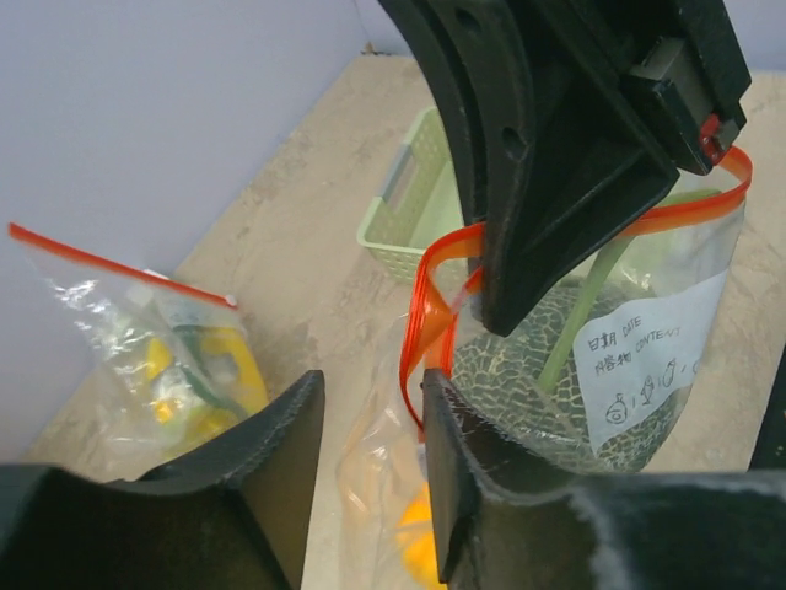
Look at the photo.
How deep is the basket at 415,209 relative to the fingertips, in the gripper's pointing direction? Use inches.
15.1 inches
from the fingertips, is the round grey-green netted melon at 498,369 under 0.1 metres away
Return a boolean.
true
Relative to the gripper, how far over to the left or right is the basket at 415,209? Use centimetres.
right by 3.0 centimetres
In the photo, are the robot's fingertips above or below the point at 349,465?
above
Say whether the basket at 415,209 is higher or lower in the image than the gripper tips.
higher
